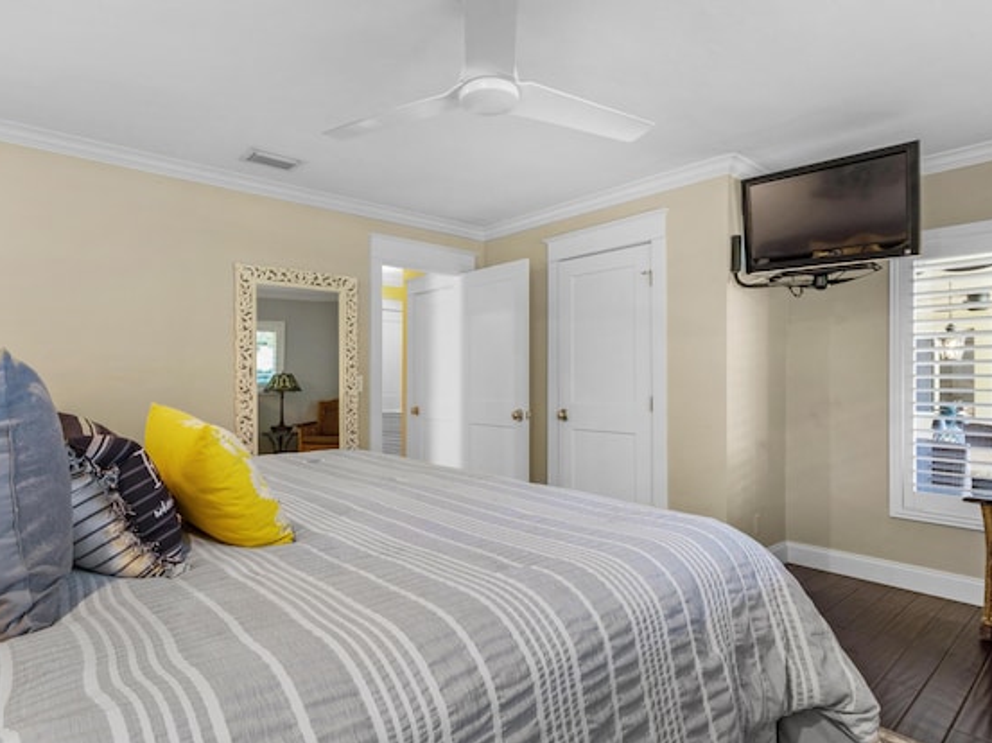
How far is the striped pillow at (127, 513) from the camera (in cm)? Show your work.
Endpoints: (127, 437), (127, 577)
Real size ≈ 29.1 cm
Apparent size = 577 - 437 = 140 px
Focal length ≈ 560 px
Depth = focal length × real size / apparent size = 560 × 29.1 / 140 = 116.4 cm
